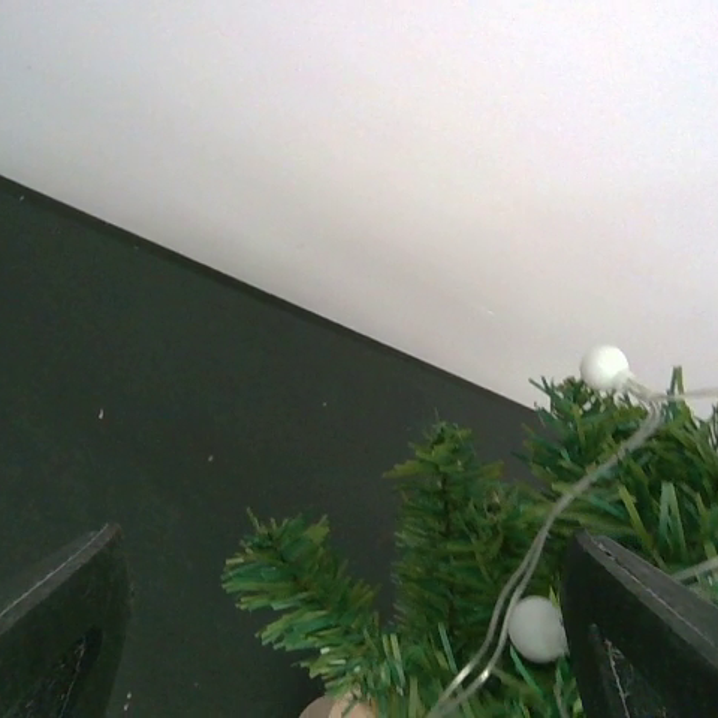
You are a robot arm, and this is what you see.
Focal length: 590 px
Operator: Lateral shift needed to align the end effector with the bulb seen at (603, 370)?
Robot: right by 0.083 m
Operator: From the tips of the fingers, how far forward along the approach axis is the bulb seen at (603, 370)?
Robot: 0.102 m
